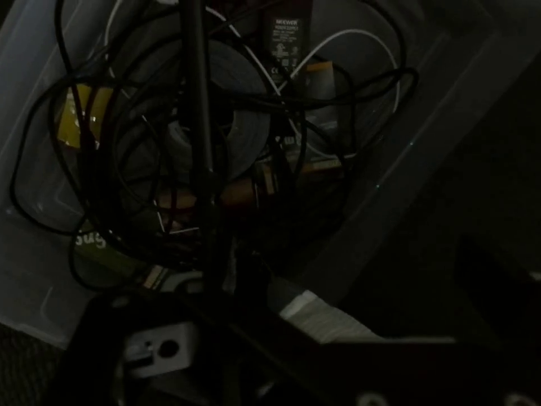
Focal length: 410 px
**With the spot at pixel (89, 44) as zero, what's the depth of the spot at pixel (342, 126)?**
Approximately 7.3 centimetres.

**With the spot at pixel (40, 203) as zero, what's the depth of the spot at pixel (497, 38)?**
Approximately -8.1 centimetres.

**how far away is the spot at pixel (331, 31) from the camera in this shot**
Approximately 46.7 centimetres.

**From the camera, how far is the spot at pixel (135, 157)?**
Approximately 47.5 centimetres.

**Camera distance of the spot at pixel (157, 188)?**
Approximately 48.9 centimetres.

